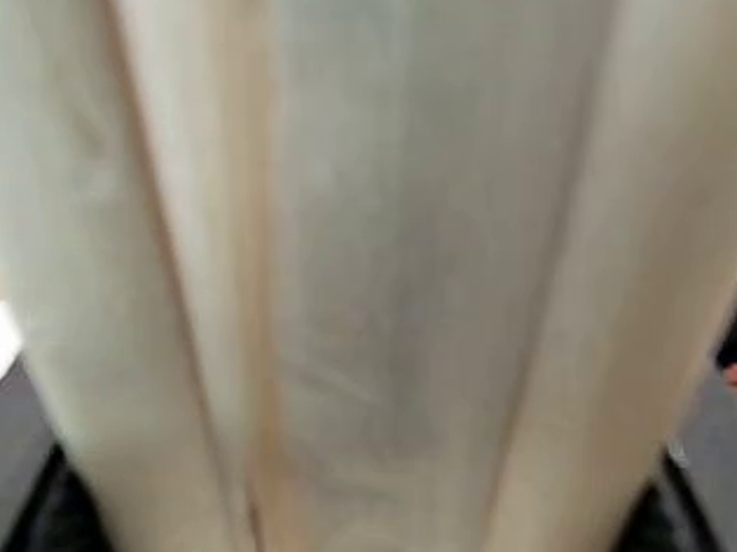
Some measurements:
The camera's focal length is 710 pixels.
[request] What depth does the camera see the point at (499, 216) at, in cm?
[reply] The camera is 4.7 centimetres from the point at (499, 216).
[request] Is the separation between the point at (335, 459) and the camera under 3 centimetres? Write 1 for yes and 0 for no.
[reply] 0
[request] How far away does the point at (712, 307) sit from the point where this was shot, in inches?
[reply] The point at (712, 307) sits about 2.0 inches away.
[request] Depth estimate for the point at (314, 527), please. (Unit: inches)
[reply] Somewhere near 2.4 inches.
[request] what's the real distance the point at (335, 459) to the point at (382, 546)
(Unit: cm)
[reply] About 1.1 centimetres, straight-line.
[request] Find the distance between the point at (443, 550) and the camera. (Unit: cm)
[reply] About 6.3 centimetres from the camera.
